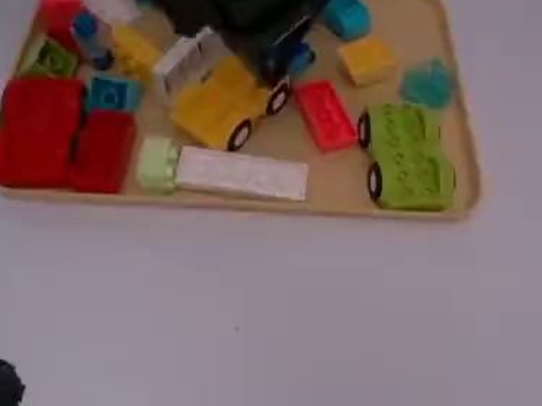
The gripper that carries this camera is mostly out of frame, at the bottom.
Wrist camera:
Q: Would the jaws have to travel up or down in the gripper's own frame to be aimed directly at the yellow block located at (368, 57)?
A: down
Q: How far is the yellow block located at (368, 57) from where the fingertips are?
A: 42.7 centimeters
